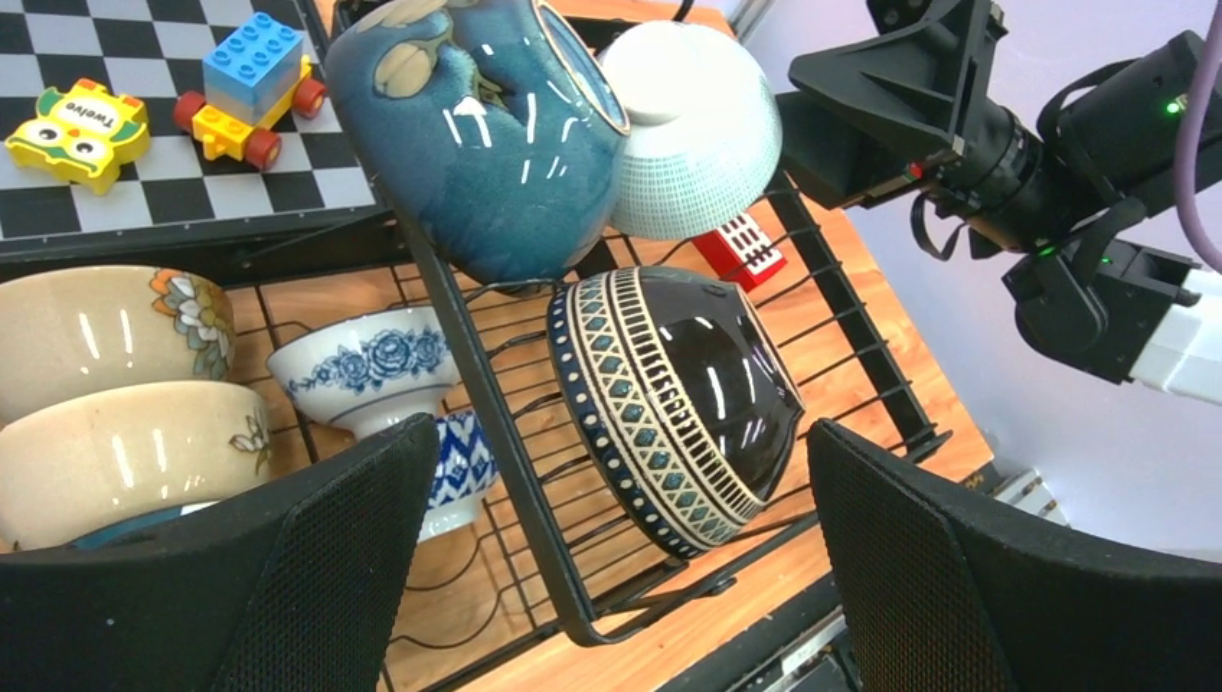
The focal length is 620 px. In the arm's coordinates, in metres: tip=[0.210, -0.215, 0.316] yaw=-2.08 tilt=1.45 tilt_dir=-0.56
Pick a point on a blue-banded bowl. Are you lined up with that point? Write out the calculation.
Blue-banded bowl: pixel (366, 374)
Going straight down, the gripper lands at: (537, 501)
Gap right in the image ≈ -0.059 m
Gap up in the image ≈ 0.100 m
Image right, in the arm's axes = (cos(yaw), sin(yaw)) = (cos(-2.08), sin(-2.08)) = (-0.487, -0.873)
Image up, in the arm's axes = (-sin(yaw), cos(yaw)) = (0.873, -0.487)
Move = gap right · image right + gap up · image up = -0.059 · (-0.487, -0.873) + 0.100 · (0.873, -0.487) = (0.116, 0.003) m
Target = tip + move = (0.210, -0.215) + (0.116, 0.003) = (0.326, -0.212) m
Distance to move = √(0.116² + 0.003²) = 0.116 m
Lined up (within 0.02 m)? 0.116 ≥ 0.02, so no
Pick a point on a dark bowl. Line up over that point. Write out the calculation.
Dark bowl: pixel (676, 382)
Going straight down, the gripper lands at: (537, 501)
Gap right in the image ≈ 0.028 m
Gap up in the image ≈ 0.030 m
Image right, in the arm's axes = (cos(yaw), sin(yaw)) = (cos(-2.08), sin(-2.08)) = (-0.487, -0.873)
Image up, in the arm's axes = (-sin(yaw), cos(yaw)) = (0.873, -0.487)
Move = gap right · image right + gap up · image up = 0.028 · (-0.487, -0.873) + 0.030 · (0.873, -0.487) = (0.013, -0.039) m
Target = tip + move = (0.210, -0.215) + (0.013, -0.039) = (0.223, -0.254) m
Distance to move = √(0.013² + (-0.039)²) = 0.041 m
Lined up already (within 0.02 m)? 0.041 ≥ 0.02, so no
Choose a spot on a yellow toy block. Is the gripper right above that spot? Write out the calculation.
Yellow toy block: pixel (87, 133)
Going straight down, the gripper lands at: (537, 501)
Gap right in the image ≈ -0.257 m
Gap up in the image ≈ 0.252 m
Image right, in the arm's axes = (cos(yaw), sin(yaw)) = (cos(-2.08), sin(-2.08)) = (-0.487, -0.873)
Image up, in the arm's axes = (-sin(yaw), cos(yaw)) = (0.873, -0.487)
Move = gap right · image right + gap up · image up = -0.257 · (-0.487, -0.873) + 0.252 · (0.873, -0.487) = (0.345, 0.102) m
Target = tip + move = (0.210, -0.215) + (0.345, 0.102) = (0.555, -0.113) m
Distance to move = √(0.345² + 0.102²) = 0.360 m
Lined up (within 0.02 m)? 0.360 ≥ 0.02, so no
